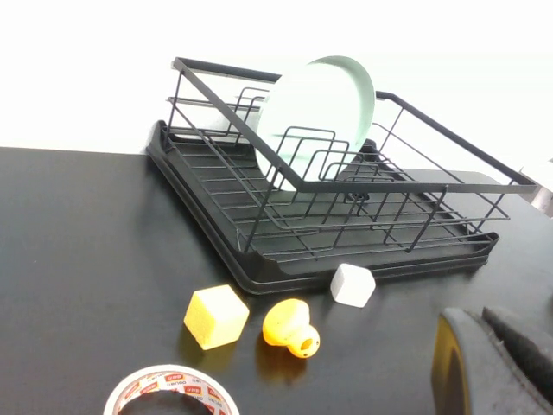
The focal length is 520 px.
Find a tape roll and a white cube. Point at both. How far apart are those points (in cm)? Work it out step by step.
Tape roll: at (175, 378), depth ≈ 38.3 cm
White cube: at (352, 285), depth ≈ 54.7 cm
Offset across the image ≈ 16.0 cm
Depth offset = 54.7 − 38.3 = 16.4 cm
Distance = √(offset across the image² + depth offset²) = √(16.0² + 16.4²) = 22.9 cm
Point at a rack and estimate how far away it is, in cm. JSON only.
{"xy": [403, 222], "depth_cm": 69.6}
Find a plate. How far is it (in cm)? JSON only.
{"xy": [317, 110], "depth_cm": 74.6}
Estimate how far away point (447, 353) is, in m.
0.103
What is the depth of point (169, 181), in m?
0.651
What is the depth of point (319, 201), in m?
0.736
